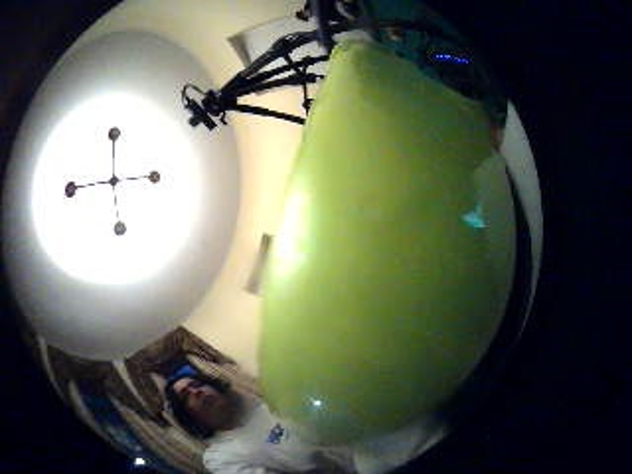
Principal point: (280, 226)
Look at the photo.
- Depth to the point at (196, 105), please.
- It's roughly 0.392 m from the lens.
